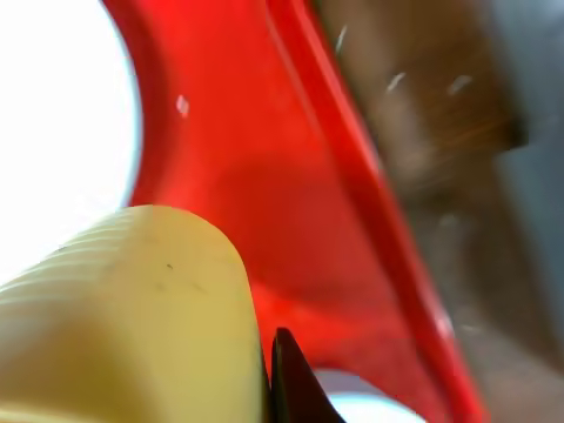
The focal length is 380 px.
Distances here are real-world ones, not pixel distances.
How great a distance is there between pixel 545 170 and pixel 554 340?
0.117m

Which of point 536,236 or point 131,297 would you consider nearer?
point 131,297

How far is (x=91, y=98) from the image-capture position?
180 mm

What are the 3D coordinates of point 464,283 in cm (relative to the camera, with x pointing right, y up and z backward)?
(10.7, -4.3, -22.8)

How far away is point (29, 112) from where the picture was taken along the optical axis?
177 millimetres

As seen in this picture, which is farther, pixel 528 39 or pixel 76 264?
pixel 528 39

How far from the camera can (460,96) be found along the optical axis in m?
0.216

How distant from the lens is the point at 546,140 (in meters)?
0.179

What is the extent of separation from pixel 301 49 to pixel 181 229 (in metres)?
0.136

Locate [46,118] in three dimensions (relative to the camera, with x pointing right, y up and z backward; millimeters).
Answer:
(-114, 45, -178)

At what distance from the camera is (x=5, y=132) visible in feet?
0.579

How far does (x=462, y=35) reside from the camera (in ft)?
0.696

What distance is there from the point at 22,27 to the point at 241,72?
0.340ft

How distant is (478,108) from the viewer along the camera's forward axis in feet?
0.715

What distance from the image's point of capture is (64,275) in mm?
63

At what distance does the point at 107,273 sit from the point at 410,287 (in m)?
0.182

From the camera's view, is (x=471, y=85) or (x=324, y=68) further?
(x=471, y=85)

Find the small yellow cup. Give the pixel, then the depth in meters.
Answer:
(101, 317), 0.053 meters
